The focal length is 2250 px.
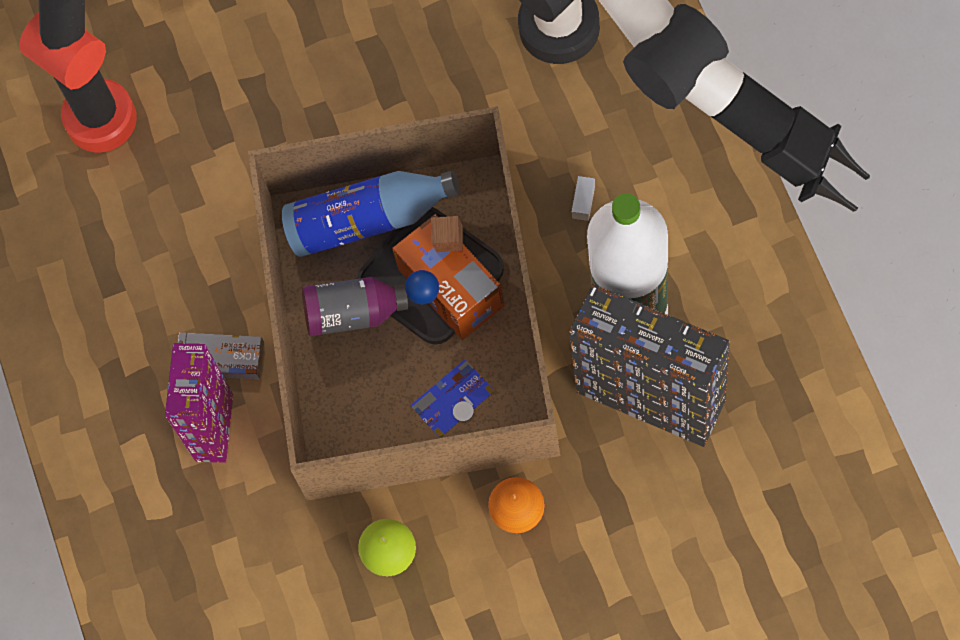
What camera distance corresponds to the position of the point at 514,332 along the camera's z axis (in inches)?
105.40

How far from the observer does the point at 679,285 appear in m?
2.69

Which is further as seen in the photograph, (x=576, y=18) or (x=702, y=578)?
(x=576, y=18)

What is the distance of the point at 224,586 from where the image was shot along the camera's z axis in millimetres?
2598

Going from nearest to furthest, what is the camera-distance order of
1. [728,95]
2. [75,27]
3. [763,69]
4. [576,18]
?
[728,95] → [75,27] → [576,18] → [763,69]

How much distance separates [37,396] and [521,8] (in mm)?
759

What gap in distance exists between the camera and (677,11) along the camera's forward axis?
2399mm

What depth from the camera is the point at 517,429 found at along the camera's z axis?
8.237 feet

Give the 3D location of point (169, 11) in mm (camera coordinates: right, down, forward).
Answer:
(-396, -393, 2873)

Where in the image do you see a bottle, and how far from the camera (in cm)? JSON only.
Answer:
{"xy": [630, 251], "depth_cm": 242.7}

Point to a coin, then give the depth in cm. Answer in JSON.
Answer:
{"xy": [463, 411], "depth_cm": 264.4}

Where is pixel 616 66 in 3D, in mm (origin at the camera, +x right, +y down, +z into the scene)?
(169, -315, 2795)

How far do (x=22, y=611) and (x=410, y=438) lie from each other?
103.6cm

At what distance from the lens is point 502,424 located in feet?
8.65

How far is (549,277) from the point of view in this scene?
2.70 m

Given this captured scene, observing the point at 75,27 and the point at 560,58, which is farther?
the point at 560,58

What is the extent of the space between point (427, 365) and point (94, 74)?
522 millimetres

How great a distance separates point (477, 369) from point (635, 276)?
289mm

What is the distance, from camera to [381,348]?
2683mm
